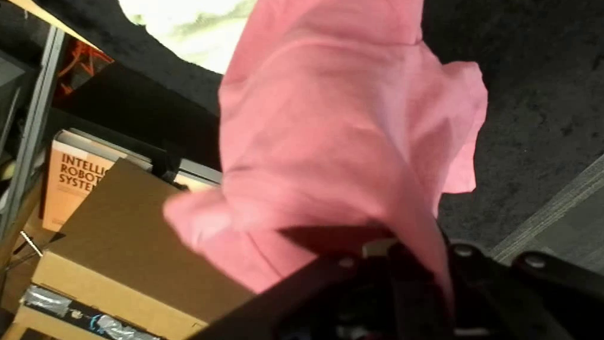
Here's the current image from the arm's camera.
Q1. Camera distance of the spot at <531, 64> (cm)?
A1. Roughly 38 cm

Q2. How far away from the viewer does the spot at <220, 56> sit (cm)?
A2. Roughly 38 cm

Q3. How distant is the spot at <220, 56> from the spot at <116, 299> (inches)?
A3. Roughly 20 in

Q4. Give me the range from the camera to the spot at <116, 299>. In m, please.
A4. Roughly 0.72 m

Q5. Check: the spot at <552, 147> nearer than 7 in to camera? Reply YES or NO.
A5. NO

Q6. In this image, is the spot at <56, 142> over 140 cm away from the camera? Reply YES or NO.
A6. NO

